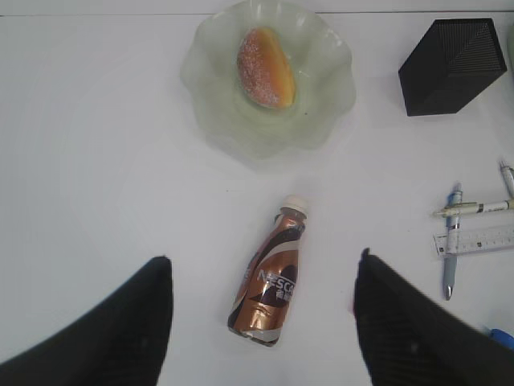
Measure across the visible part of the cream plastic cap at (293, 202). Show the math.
True size ≈ 2.8 cm
Edges: (285, 199), (307, 208)
Size in pixels = √((307 − 285)² + (208 − 199)²) = 24 px
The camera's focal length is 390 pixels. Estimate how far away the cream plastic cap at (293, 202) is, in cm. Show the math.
Distance from the camera = focal length × true size / size in pixels = 390 × 2.8 / 24 = 45.5 cm
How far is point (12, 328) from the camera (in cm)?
44.2
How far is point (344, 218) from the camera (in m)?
0.501
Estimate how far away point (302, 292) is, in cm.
47.2
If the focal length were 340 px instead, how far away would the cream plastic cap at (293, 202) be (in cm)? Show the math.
Distance from the camera = focal length × true size / size in pixels = 340 × 2.8 / 24 = 39.7 cm
